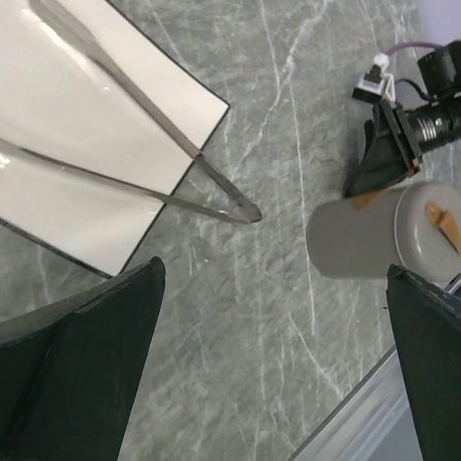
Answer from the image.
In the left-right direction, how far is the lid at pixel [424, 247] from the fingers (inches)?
right by 5.3 in
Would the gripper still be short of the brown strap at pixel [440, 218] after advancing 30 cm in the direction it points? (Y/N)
N
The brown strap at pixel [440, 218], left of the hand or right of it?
right
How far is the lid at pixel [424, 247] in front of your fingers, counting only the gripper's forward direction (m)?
0.142 m
